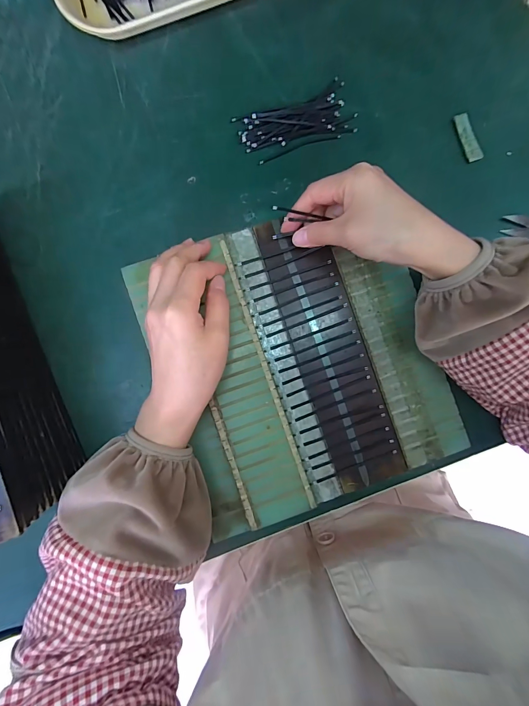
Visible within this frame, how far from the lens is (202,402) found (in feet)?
0.82

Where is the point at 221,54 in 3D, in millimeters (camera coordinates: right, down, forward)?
(-42, -288, 308)

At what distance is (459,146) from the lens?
1.037 feet

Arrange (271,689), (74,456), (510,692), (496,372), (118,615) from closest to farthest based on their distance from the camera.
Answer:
(510,692)
(271,689)
(118,615)
(496,372)
(74,456)

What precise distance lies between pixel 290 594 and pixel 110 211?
0.37 metres

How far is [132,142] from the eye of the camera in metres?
0.31

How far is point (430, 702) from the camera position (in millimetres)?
149

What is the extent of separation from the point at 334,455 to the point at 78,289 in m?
0.29

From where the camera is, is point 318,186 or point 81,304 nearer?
point 318,186

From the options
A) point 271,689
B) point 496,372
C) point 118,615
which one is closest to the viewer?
point 271,689

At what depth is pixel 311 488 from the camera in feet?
0.98

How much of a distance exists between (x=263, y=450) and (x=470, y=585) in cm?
17.1

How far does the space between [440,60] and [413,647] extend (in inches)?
19.20

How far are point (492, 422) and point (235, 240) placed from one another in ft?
1.01

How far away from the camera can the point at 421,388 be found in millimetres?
309

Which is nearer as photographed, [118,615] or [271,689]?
[271,689]

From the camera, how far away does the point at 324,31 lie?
0.31m

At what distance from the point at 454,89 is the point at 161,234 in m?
0.33

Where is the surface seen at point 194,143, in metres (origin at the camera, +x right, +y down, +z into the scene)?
(-0.068, -0.203, 0.309)

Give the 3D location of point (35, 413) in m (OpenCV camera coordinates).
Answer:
(-0.189, 0.050, 0.263)

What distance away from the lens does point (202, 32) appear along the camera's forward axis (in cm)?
30.8

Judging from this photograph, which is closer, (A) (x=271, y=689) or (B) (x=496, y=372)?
(A) (x=271, y=689)

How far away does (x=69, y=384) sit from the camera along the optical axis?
0.983 feet
